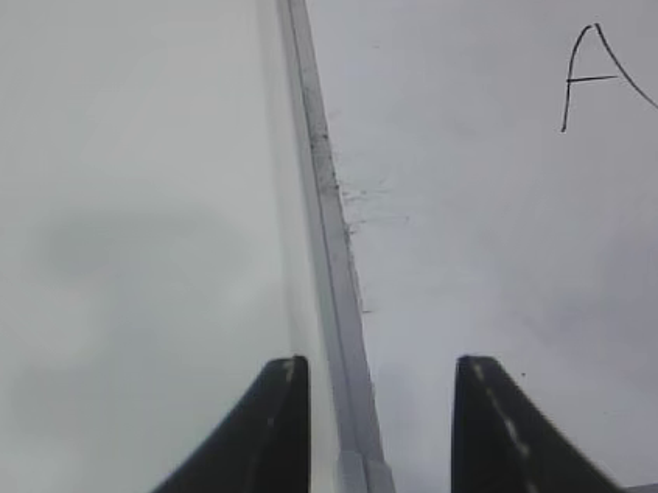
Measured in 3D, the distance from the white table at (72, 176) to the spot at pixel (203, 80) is 9.9 centimetres.
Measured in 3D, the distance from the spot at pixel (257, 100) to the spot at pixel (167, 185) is 8.0 centimetres.
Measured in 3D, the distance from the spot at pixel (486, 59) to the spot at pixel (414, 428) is 24.3 centimetres.
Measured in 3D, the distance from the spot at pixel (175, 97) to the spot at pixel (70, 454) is 21.7 centimetres.
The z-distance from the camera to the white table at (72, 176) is 42.4 centimetres.
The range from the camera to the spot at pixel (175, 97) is 45.9 centimetres.
